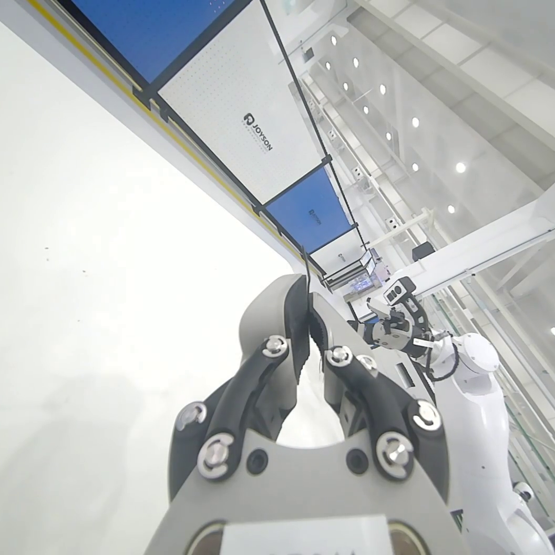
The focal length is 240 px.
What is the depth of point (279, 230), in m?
3.21
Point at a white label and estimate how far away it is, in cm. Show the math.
Location: (347, 534)
Edges: (223, 535), (389, 535)
Span in pixels = 389 - 223 = 166 px
Physical span ≈ 3.4 cm
Distance from the camera = focal length · physical span / span in pixels = 240 · 3.4 / 166 = 4.9 cm
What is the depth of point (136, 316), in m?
0.24
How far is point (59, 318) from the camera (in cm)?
18.0
